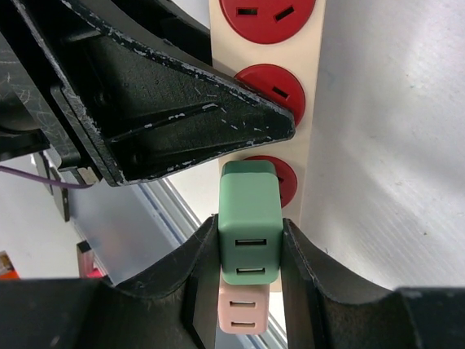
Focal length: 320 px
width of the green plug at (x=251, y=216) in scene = 2.5 centimeters
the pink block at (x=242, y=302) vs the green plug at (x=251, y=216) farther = the pink block
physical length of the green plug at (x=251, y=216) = 5.6 centimeters
